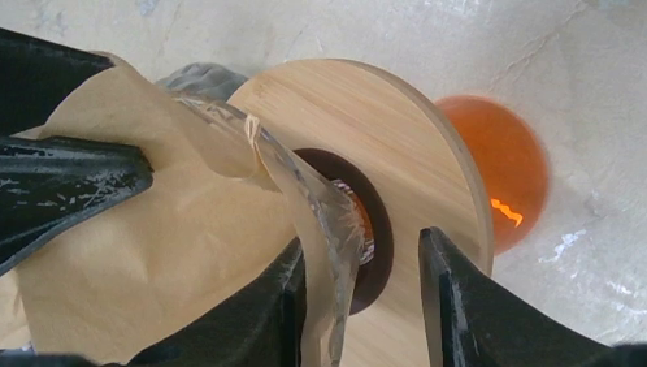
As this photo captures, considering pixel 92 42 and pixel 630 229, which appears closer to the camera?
pixel 630 229

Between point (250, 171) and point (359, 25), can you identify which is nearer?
point (250, 171)

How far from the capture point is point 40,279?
0.173 meters

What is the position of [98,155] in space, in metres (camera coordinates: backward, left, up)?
(-0.149, 0.057, 0.007)

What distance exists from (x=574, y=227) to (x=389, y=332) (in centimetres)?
14.4

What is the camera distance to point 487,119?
0.298 metres

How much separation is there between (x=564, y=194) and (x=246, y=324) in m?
0.239

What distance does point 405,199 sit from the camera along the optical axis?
179 millimetres

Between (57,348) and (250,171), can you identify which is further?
(57,348)

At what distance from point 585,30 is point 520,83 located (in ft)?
0.132

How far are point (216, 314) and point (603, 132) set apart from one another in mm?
236

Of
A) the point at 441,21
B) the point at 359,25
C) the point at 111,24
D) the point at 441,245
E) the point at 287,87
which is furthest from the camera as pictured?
the point at 111,24

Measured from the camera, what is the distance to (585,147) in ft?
0.891

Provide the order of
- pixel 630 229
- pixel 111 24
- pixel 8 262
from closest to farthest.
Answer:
pixel 8 262 < pixel 630 229 < pixel 111 24

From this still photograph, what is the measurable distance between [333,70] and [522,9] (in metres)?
0.144

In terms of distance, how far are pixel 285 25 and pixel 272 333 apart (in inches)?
12.08

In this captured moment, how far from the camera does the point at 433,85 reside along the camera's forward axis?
313 millimetres

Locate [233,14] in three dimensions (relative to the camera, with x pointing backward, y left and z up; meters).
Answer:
(-0.390, 0.061, 0.115)

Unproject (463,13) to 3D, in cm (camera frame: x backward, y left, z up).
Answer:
(-29.5, -7.5, 9.0)

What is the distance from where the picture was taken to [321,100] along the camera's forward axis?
18.8 centimetres

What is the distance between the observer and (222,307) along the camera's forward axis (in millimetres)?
95

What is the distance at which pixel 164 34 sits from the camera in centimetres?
43.3

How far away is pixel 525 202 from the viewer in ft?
0.968
